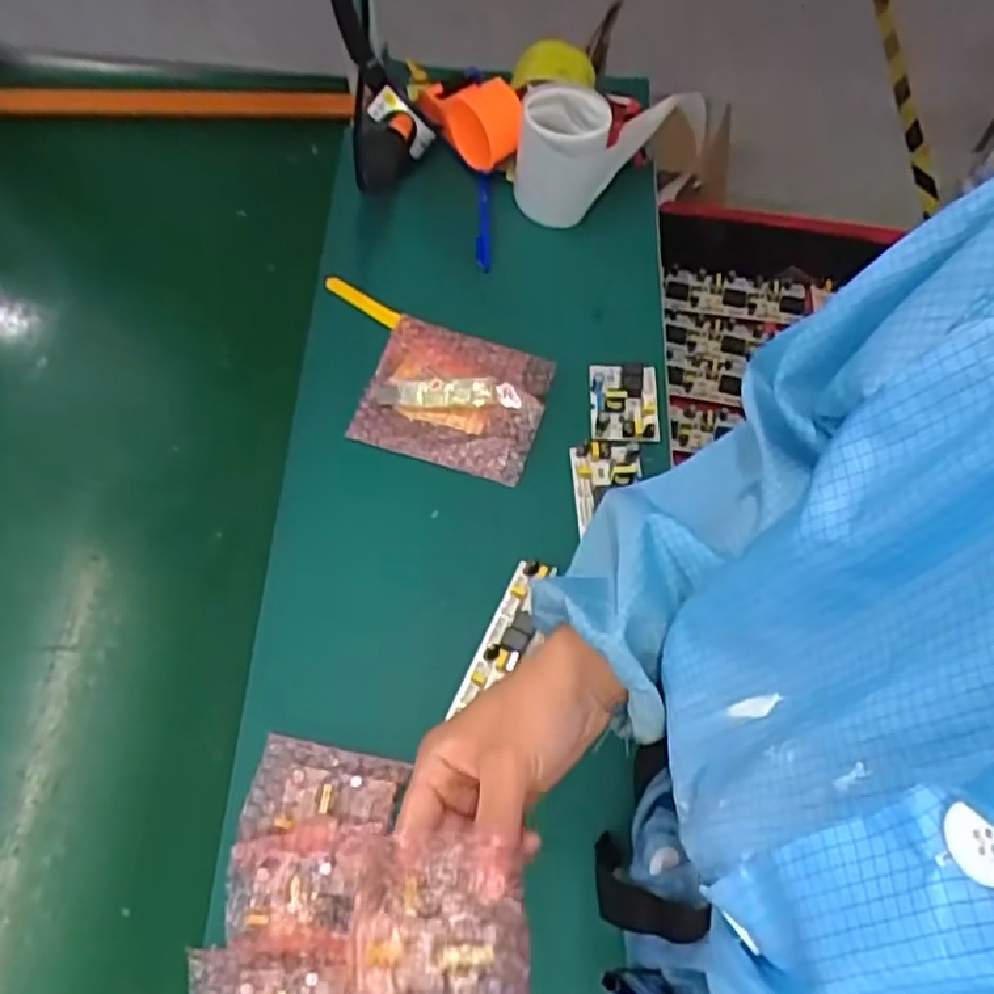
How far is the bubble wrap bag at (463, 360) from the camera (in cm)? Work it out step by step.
Edges: (372, 375), (539, 427)
True span ≈ 16.3 cm
Apparent span = √((539 - 372)² + (427 - 375)²) = 175 px
Focal length ≈ 820 px
Distance from the camera = focal length × true span / apparent span = 820 × 16.3 / 175 = 76.4 cm
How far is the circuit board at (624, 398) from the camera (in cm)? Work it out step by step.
Edges: (625, 363), (625, 441)
True span ≈ 7.2 cm
Apparent span = 441 - 363 = 78 px
Distance from the camera = focal length × true span / apparent span = 820 × 7.2 / 78 = 75.7 cm
